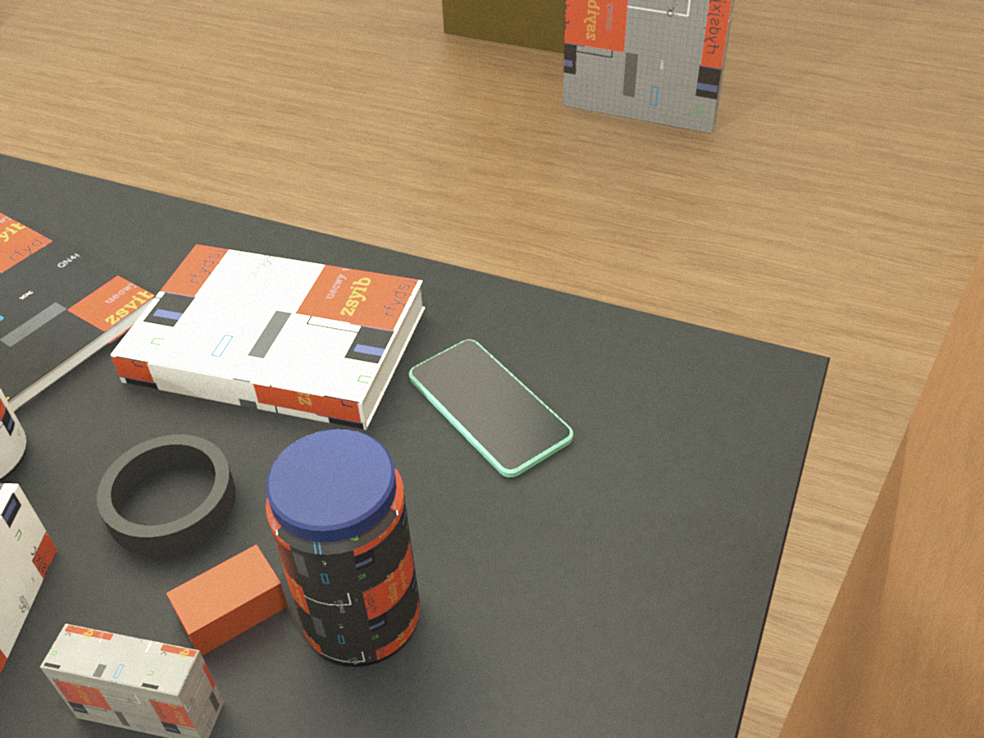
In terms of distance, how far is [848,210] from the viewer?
2340 millimetres

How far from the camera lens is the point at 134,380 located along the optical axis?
82.3cm

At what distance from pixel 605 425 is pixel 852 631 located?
0.977 ft

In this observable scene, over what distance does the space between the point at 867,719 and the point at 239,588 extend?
429 mm

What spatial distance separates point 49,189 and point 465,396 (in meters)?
0.553

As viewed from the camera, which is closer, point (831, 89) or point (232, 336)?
point (232, 336)

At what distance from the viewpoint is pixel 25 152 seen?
8.592 feet

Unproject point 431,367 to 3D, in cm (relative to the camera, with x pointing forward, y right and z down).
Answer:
(82.1, -5.1, -0.1)

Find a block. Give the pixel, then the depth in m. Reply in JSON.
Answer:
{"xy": [228, 599], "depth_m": 0.643}

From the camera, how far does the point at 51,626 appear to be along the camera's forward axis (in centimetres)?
66.6

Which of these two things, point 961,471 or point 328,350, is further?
point 328,350

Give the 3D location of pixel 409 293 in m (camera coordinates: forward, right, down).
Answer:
(0.853, -0.072, -0.066)

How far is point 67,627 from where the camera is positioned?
588 mm

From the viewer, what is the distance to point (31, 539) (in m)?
0.674

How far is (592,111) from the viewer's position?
8.807 feet

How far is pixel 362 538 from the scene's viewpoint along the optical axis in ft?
1.800

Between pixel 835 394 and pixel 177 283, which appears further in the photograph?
pixel 835 394

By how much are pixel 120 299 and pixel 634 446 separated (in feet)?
1.574
